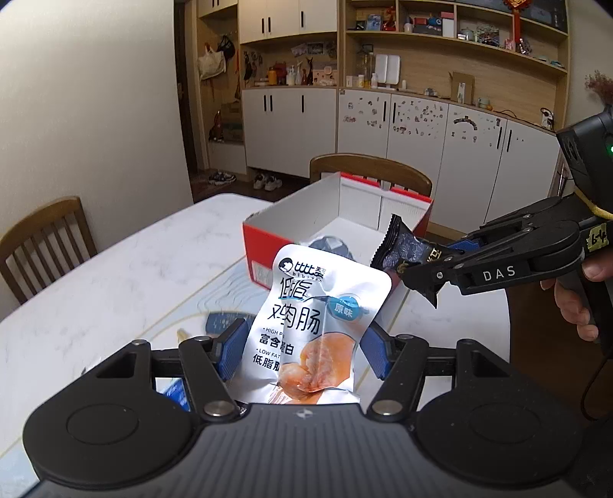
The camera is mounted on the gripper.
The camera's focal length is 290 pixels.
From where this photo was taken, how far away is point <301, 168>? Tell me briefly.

2.45 m from the camera.

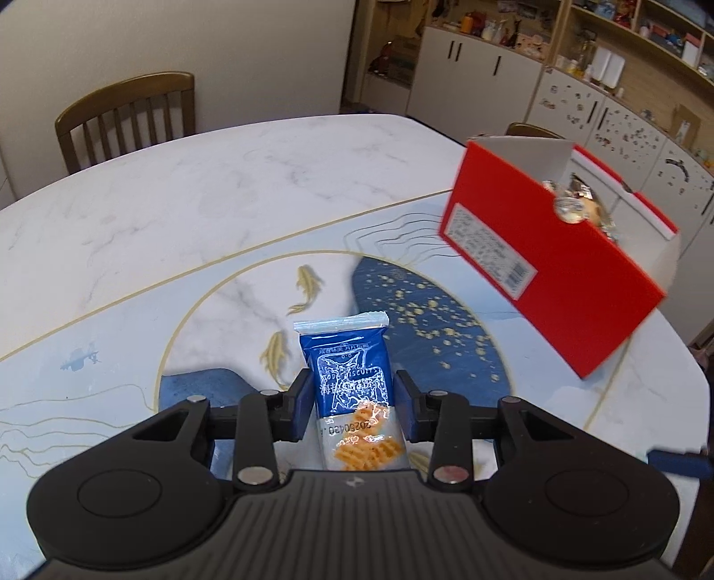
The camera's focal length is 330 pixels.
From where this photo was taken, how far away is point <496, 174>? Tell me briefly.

0.25 m from the camera.

